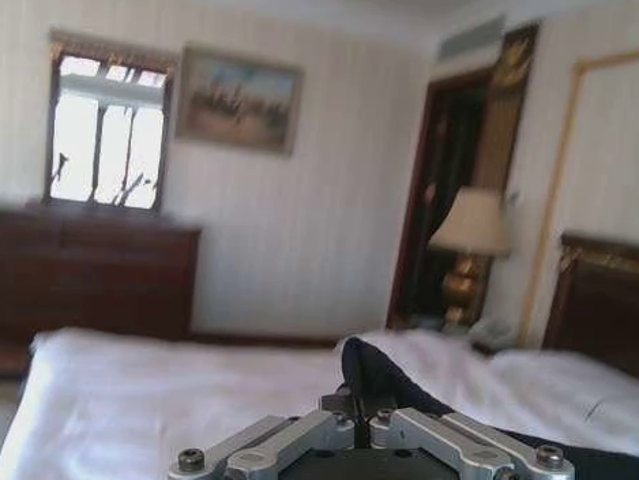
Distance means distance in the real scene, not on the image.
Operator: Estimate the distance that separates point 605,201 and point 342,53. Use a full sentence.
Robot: A string stretched from point 605,201 to point 342,53 would measure 2.15 meters.
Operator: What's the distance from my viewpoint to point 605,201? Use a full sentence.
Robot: Point 605,201 is at a depth of 2.35 meters.
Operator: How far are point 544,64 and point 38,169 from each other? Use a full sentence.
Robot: The distance from point 544,64 to point 38,169 is 2.97 meters.
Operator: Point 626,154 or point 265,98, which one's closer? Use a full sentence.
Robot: Comparing how far point 265,98 and point 626,154 are from the camera, the nearer is point 626,154.
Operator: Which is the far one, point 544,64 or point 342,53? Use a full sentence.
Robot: Of point 544,64 and point 342,53, the one with the larger depth is point 342,53.
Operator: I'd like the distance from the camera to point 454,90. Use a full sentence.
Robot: The range from the camera to point 454,90 is 3.70 meters.
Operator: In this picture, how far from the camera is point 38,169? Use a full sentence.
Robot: Point 38,169 sits 3.34 meters from the camera.
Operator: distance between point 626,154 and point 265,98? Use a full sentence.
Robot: The segment joining point 626,154 and point 265,98 has a length of 2.26 meters.
